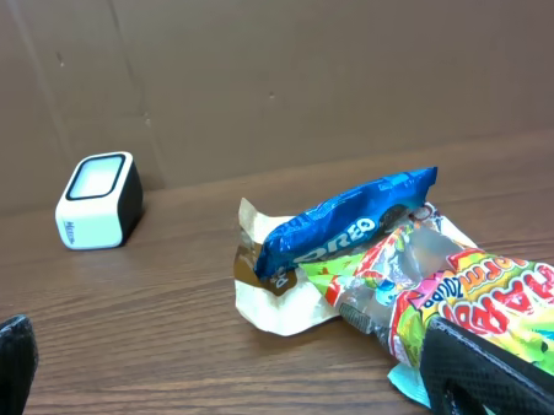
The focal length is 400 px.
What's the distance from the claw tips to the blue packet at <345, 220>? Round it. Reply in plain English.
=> The Euclidean distance from the gripper fingertips to the blue packet at <345, 220> is 28 cm.
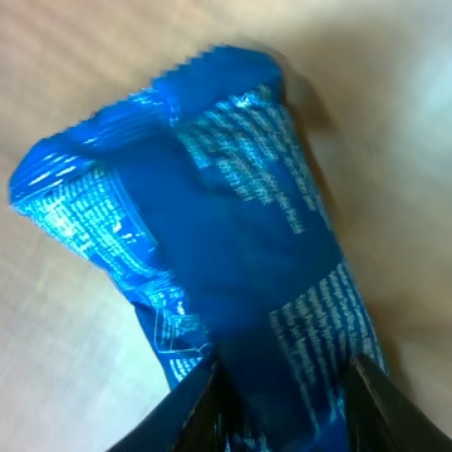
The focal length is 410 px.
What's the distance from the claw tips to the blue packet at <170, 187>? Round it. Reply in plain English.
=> The Euclidean distance from the gripper fingertips to the blue packet at <170, 187> is 5 cm.
